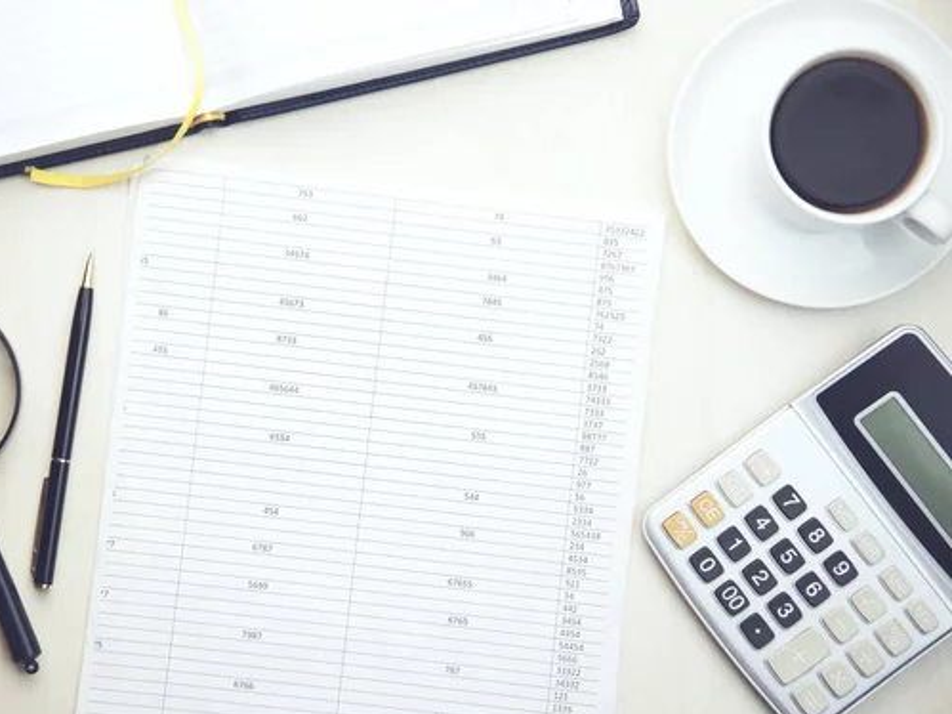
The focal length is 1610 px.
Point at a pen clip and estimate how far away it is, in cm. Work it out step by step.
Position in the image: (39, 524)
Endpoints: (31, 573), (46, 476)
Apparent span = sqrt((46 - 31)^2 + (573 - 476)^2) = 98 px
Real span: about 4.0 cm
Distance = focal length * real span / apparent span = 1610 * 4.0 / 98 = 65.7 cm
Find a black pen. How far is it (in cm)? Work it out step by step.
Position in the image: (65, 436)
Endpoints: (39, 585), (92, 256)
Apparent span = sqrt((92 - 39)^2 + (585 - 256)^2) = 333 px
Real span: about 13.4 cm
Distance = focal length * real span / apparent span = 1610 * 13.4 / 333 = 64.8 cm
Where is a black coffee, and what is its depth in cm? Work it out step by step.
Position in the image: (849, 134)
Endpoints: (781, 172), (916, 96)
Apparent span = sqrt((916 - 781)^2 + (172 - 96)^2) = 155 px
Real span: about 6.0 cm
Distance = focal length * real span / apparent span = 1610 * 6.0 / 155 = 62.3 cm
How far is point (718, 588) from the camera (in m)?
0.648
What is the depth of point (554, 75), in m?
0.658
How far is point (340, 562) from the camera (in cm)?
65.8
